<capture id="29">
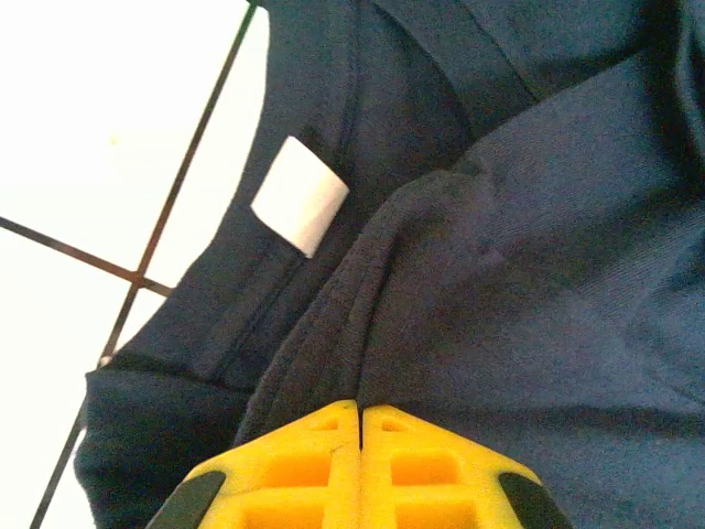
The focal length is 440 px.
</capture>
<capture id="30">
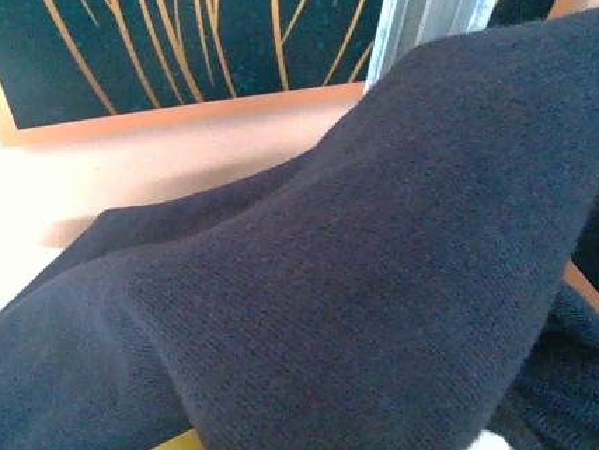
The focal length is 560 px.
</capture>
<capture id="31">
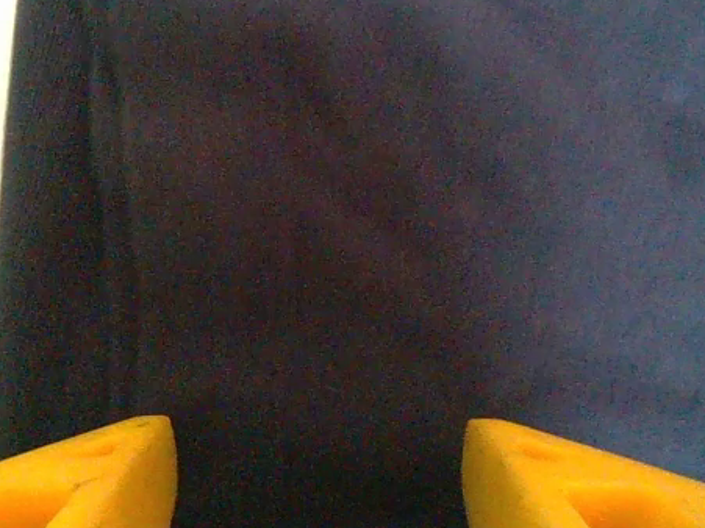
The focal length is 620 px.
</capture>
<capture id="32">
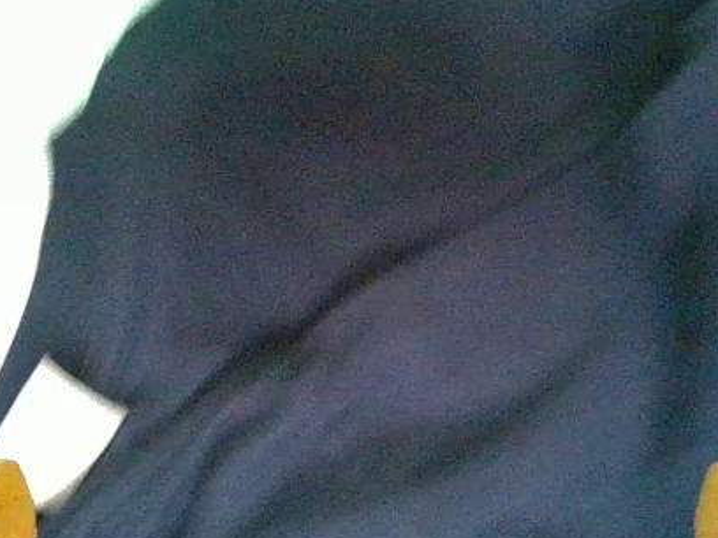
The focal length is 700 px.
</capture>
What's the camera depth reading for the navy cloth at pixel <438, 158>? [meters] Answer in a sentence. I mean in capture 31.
The estimated depth of the navy cloth at pixel <438, 158> from the camera is 0.114 metres.
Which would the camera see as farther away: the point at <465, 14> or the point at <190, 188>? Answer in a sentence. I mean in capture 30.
Of the pair the point at <465, 14> and the point at <190, 188>, the one farther out is the point at <190, 188>.
